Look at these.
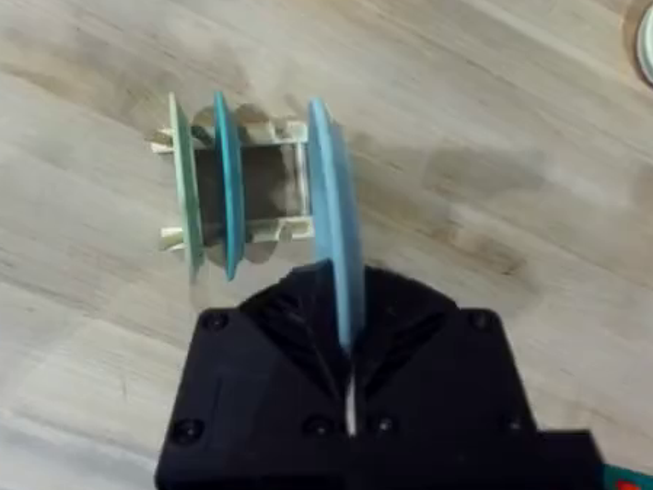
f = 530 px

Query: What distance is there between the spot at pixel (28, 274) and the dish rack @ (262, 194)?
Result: ~17.4 cm.
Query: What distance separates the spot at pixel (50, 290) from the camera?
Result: ~38.7 cm.
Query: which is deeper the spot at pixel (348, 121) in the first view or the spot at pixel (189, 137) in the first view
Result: The spot at pixel (348, 121) in the first view.
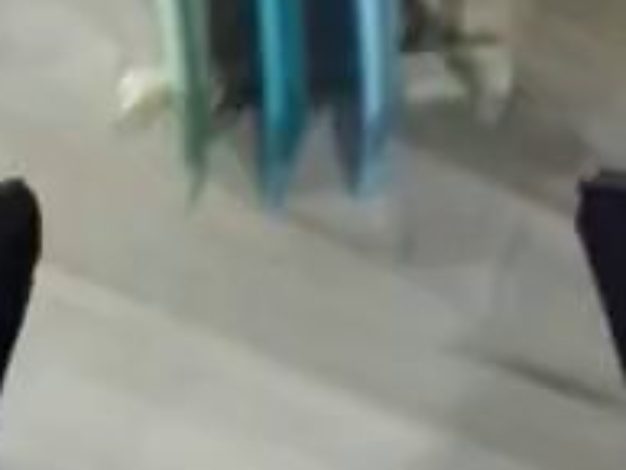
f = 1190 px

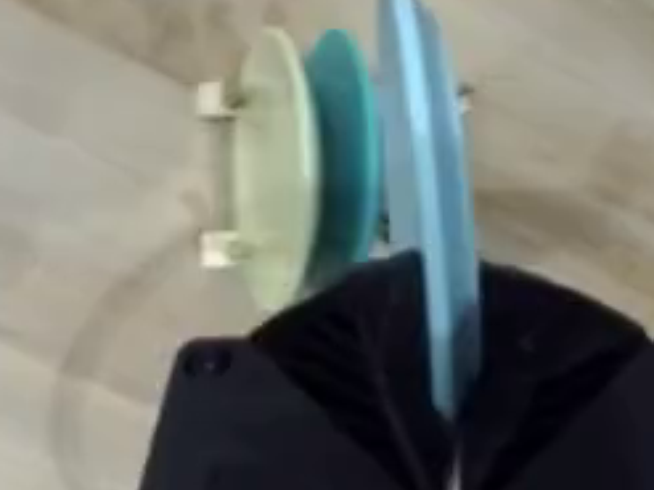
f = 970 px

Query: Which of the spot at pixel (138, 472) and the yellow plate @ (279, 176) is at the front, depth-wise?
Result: The yellow plate @ (279, 176).
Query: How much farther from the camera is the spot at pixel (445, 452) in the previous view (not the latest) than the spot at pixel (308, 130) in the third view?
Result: 9.5 cm.
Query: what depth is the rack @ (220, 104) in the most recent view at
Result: ~44.1 cm.
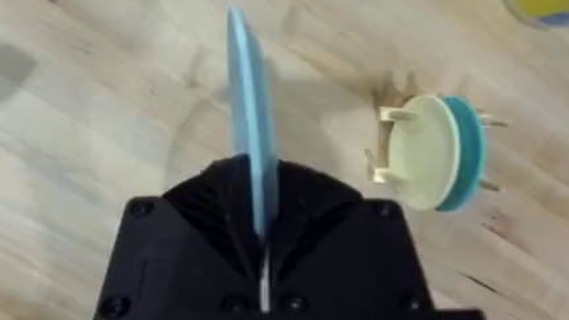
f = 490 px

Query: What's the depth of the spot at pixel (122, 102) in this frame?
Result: ~50.4 cm.
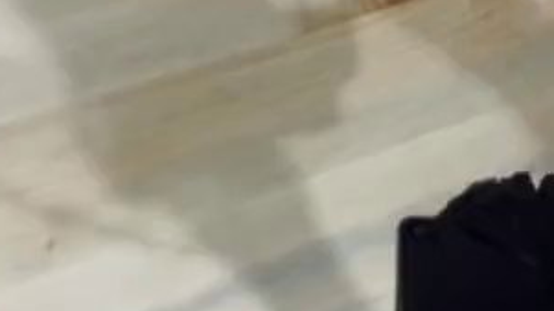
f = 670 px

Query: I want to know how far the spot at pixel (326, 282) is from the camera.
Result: ~46.5 cm.
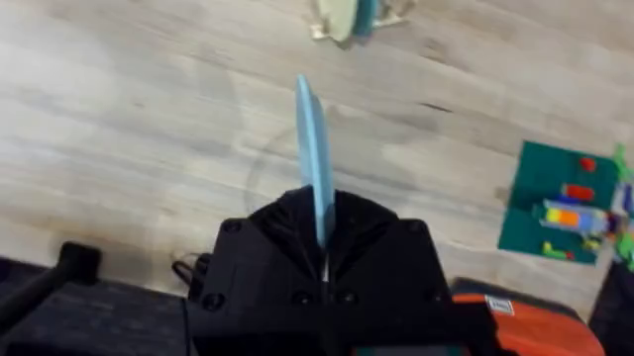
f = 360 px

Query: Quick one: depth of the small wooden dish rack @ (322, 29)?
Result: ~45.1 cm.
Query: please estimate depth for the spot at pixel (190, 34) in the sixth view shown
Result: ~45.1 cm.
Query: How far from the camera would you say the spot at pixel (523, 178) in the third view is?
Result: ~47.8 cm.
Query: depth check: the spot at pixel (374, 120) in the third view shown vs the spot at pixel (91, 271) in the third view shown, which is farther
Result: The spot at pixel (91, 271) in the third view shown.
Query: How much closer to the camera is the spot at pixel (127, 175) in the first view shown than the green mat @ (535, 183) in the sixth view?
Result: 14.0 cm.
